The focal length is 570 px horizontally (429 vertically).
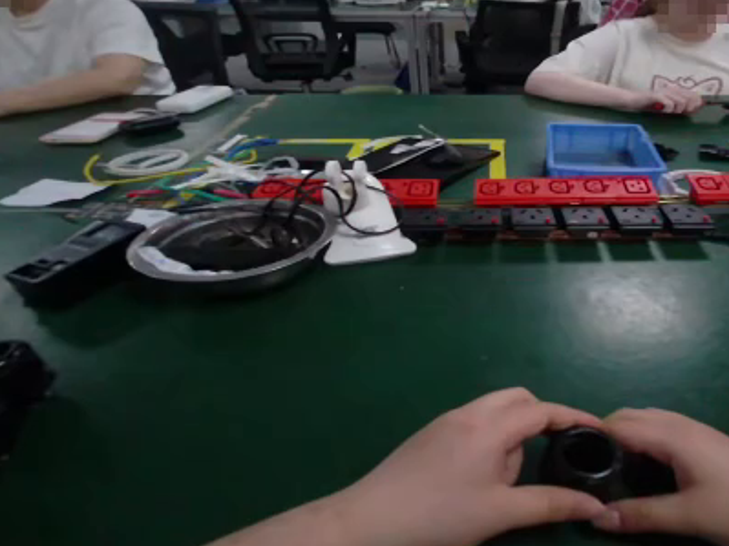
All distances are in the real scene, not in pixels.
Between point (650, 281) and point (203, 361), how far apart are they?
368mm

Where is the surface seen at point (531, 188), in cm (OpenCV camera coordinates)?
(17.6, -11.8, 57.3)

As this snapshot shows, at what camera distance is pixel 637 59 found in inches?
40.67

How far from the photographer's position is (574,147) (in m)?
0.72

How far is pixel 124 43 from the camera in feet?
4.13

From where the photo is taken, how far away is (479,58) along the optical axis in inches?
86.27

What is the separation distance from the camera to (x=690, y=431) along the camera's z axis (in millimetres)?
285

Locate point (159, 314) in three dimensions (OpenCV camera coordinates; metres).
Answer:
(-0.157, 0.039, 0.531)

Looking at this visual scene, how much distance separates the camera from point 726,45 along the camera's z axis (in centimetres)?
99.1

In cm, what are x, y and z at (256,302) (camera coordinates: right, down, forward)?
(-8.4, 2.8, 52.7)

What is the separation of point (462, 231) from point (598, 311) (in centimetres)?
16.9

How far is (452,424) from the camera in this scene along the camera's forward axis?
0.29 m

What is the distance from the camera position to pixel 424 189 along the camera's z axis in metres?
0.60

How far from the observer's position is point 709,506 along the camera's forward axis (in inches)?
10.14
